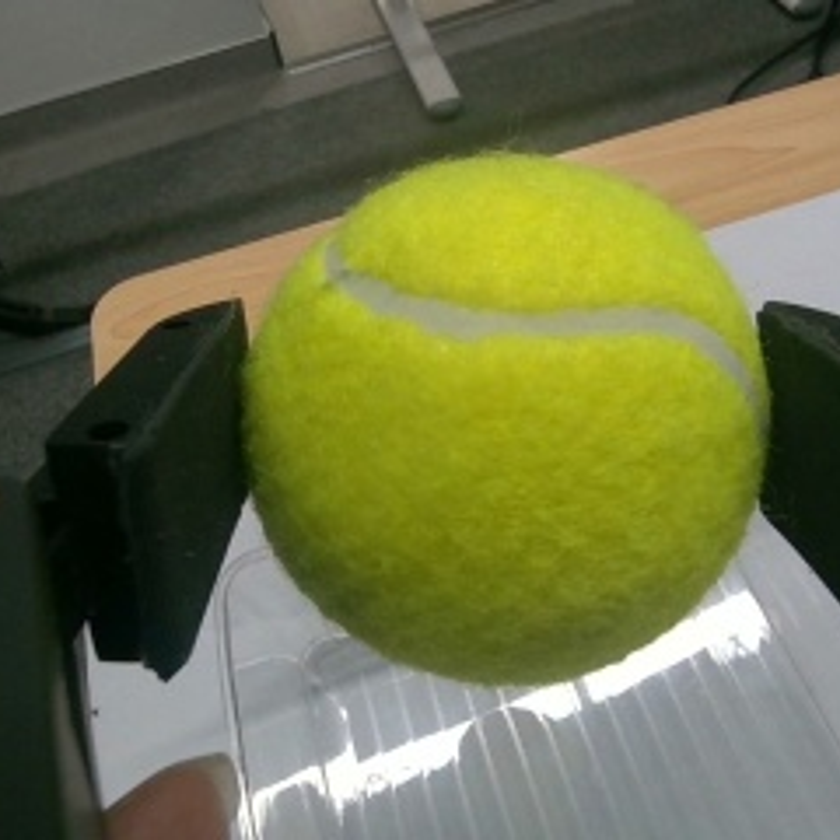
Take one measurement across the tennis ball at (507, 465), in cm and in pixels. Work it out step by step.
Physical span ≈ 5.6 cm
Edges: (507, 152), (507, 684)
Apparent span = 684 - 152 = 532 px
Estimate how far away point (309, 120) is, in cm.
155.0
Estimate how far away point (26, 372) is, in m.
1.222
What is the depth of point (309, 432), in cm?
7.2
